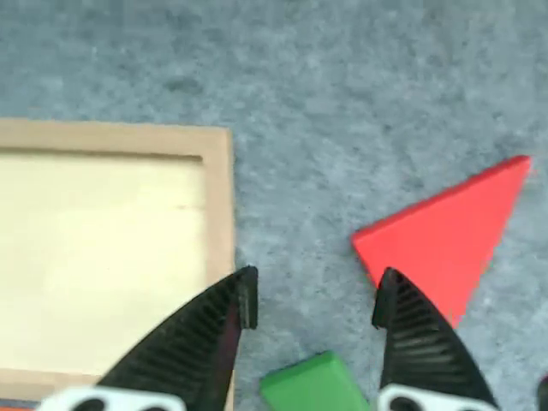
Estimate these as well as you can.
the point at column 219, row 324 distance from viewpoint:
98 millimeters
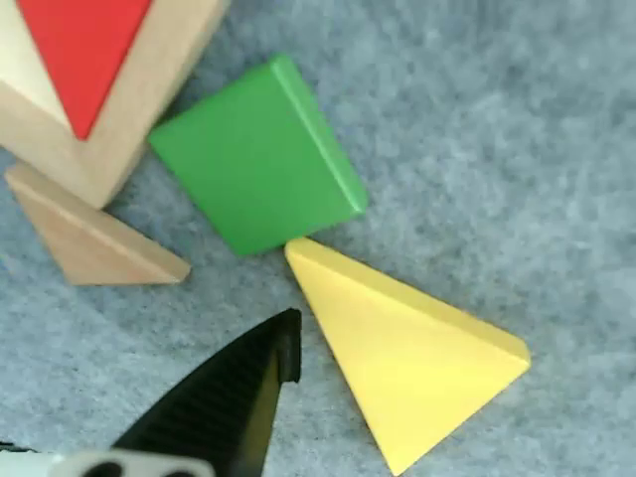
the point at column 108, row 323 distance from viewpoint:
143 millimeters
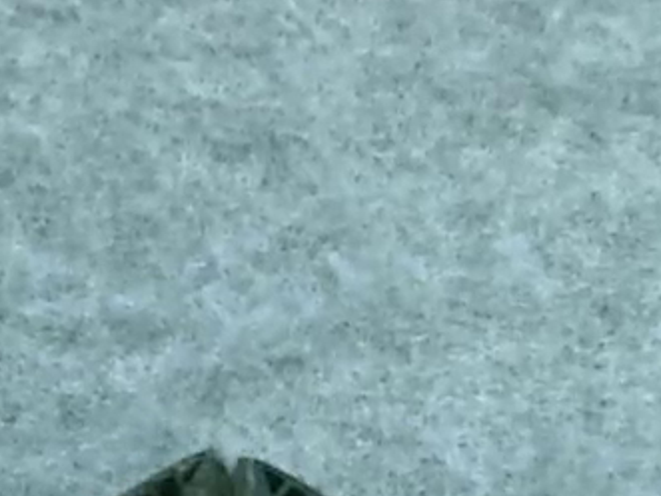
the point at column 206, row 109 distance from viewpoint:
170 millimeters
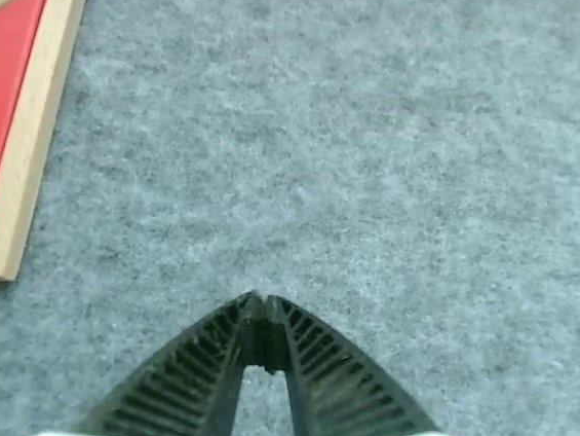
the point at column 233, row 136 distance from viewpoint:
166 millimeters
